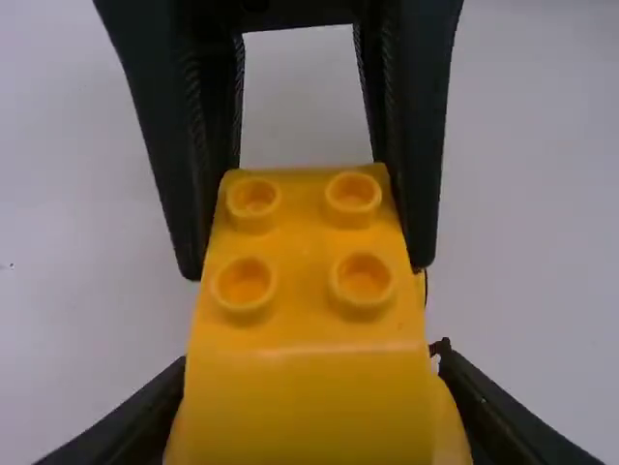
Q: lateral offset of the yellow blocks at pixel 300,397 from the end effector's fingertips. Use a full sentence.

To be in line with the yellow blocks at pixel 300,397, the fingertips should slide 0.003m to the left.

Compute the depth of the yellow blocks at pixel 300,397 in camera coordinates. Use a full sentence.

The yellow blocks at pixel 300,397 appears at a camera distance of 0.049m.

